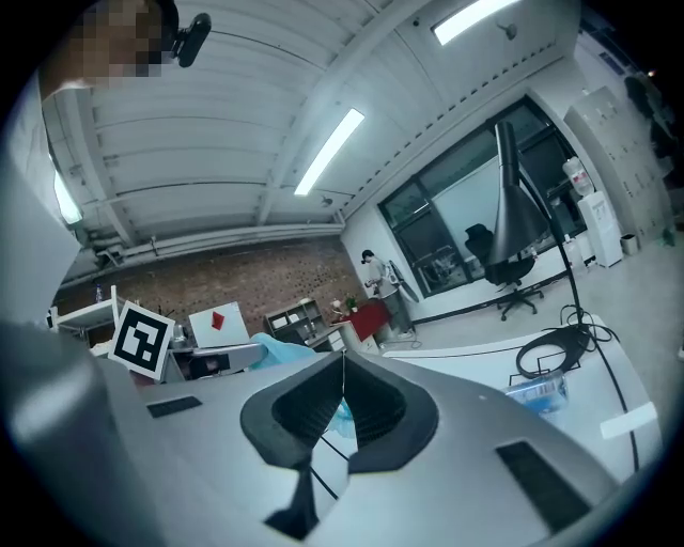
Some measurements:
Operator: I want the one farther from the camera, the spot at pixel x=357, y=287 or the spot at pixel x=304, y=270. Answer in a sentence.
Robot: The spot at pixel x=357, y=287 is further away.
Operator: I want the one farther from the camera, the spot at pixel x=203, y=301 or the spot at pixel x=322, y=309. Answer in a sentence.
Robot: The spot at pixel x=322, y=309 is further away.
Operator: I want the one farther from the camera, the spot at pixel x=261, y=187 or the spot at pixel x=415, y=315. Answer in a sentence.
Robot: The spot at pixel x=415, y=315 is further away.
Operator: How far back from the lens is the spot at pixel x=367, y=218? Tell me briefly.
Robot: 322 centimeters, roughly.
Operator: I'd like to know the distance between the spot at pixel x=203, y=301 and the spot at pixel x=261, y=187. Tell me briefly.
Robot: 173 centimeters
